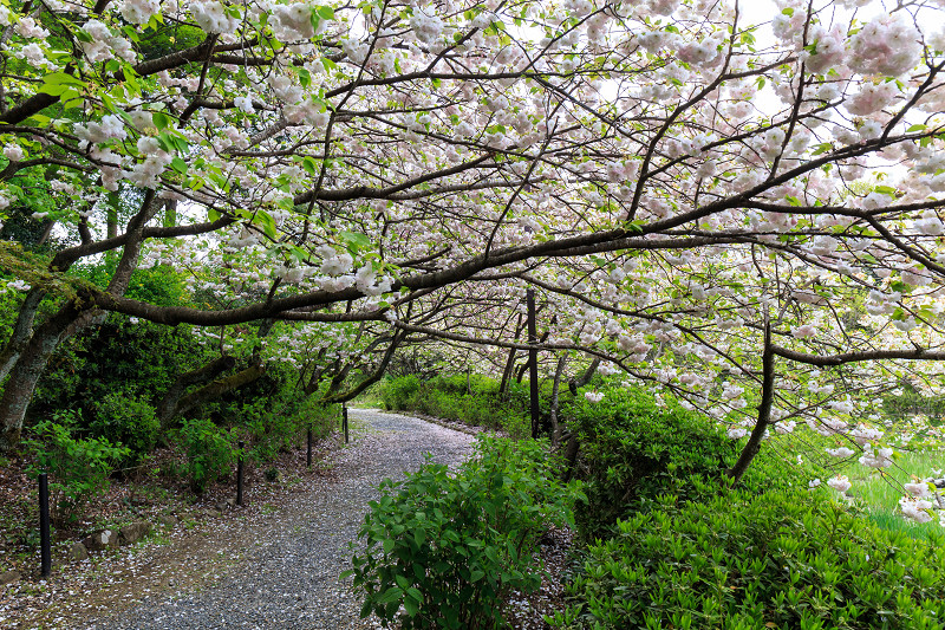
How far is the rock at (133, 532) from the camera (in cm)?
453.5
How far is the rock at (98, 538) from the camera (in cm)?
424.6
